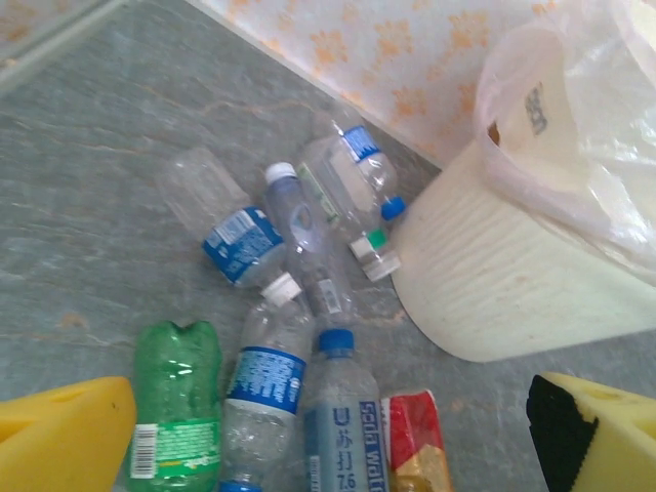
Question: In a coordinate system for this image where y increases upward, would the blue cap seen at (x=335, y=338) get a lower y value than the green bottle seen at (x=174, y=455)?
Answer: No.

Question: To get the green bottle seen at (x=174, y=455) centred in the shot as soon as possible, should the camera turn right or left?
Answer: Left.

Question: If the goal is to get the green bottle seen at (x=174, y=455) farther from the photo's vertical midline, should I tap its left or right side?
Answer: Right.

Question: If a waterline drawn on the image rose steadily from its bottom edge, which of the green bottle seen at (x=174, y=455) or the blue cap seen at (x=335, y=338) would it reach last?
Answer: The blue cap.

